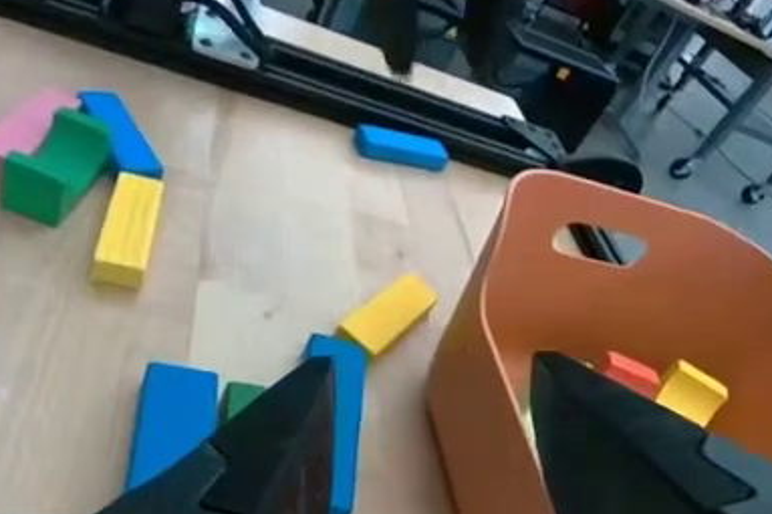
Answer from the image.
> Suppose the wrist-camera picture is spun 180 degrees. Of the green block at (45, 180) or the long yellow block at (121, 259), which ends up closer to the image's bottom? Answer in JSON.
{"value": "the green block"}
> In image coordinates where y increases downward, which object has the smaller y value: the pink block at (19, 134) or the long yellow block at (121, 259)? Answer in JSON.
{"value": "the pink block"}
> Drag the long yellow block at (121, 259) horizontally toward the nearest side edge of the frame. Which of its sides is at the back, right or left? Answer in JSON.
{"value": "right"}
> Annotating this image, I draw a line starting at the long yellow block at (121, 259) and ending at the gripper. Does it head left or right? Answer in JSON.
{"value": "right"}
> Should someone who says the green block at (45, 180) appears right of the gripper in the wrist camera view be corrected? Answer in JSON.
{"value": "yes"}
